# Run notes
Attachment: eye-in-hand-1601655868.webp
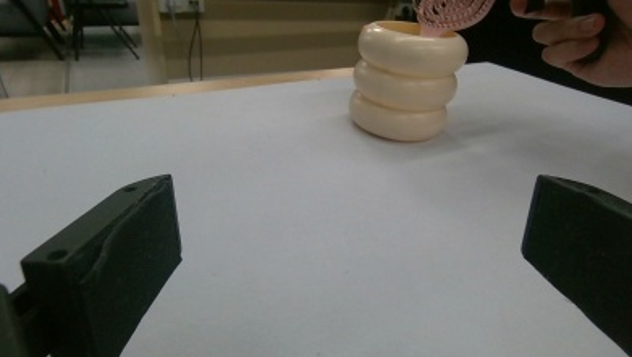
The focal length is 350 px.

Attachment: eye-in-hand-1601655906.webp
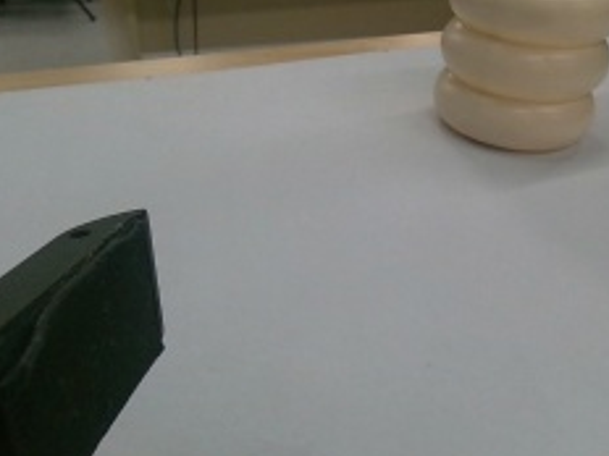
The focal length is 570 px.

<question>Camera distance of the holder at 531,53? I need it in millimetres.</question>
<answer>about 299 mm</answer>
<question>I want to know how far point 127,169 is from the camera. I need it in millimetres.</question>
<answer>about 314 mm</answer>
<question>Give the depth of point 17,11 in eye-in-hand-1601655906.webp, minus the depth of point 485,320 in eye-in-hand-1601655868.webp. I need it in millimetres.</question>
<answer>2887 mm</answer>
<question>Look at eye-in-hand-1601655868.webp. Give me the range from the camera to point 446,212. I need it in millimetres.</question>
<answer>about 260 mm</answer>
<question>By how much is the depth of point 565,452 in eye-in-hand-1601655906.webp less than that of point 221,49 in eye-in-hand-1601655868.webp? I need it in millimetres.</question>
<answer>1360 mm</answer>
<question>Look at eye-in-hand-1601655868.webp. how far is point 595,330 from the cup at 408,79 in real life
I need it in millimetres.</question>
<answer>about 225 mm</answer>
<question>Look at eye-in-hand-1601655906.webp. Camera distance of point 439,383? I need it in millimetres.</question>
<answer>about 192 mm</answer>
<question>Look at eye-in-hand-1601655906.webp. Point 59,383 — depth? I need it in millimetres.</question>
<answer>about 70 mm</answer>
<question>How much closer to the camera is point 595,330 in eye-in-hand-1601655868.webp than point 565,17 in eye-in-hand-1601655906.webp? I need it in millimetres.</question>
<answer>98 mm</answer>
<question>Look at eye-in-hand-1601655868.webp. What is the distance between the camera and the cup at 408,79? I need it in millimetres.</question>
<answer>about 317 mm</answer>
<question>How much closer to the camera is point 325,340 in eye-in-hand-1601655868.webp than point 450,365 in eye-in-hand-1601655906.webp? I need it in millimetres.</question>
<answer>32 mm</answer>
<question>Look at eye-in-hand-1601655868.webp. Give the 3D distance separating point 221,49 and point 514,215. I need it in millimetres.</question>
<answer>about 1504 mm</answer>
